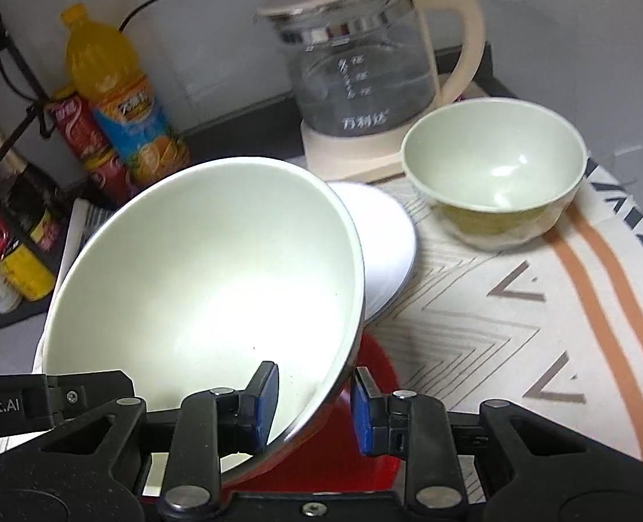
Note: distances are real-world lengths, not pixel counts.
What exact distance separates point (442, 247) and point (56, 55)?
515mm

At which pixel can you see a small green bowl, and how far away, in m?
[495, 174], 0.364 m

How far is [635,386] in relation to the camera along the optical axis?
0.726 ft

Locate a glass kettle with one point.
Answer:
(359,82)

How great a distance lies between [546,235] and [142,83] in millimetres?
440

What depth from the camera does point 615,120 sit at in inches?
23.82

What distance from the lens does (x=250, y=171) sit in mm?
179

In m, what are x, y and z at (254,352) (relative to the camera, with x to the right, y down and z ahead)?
(-0.032, 0.043, 0.196)

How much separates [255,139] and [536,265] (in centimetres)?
37.4

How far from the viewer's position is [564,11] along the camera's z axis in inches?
18.29

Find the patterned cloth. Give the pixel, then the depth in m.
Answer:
(561, 317), 0.271 m

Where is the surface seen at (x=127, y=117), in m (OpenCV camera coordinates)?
(-0.218, -0.163, 0.428)

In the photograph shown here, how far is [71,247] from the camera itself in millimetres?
443

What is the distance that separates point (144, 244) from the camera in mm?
194

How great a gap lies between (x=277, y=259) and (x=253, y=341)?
0.041 meters

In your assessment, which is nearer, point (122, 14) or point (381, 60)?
point (381, 60)

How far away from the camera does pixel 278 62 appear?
0.500 metres

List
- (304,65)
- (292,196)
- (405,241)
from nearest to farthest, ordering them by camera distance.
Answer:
(292,196) → (405,241) → (304,65)

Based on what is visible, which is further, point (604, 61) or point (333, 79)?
point (604, 61)

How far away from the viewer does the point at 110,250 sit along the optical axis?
0.186 m
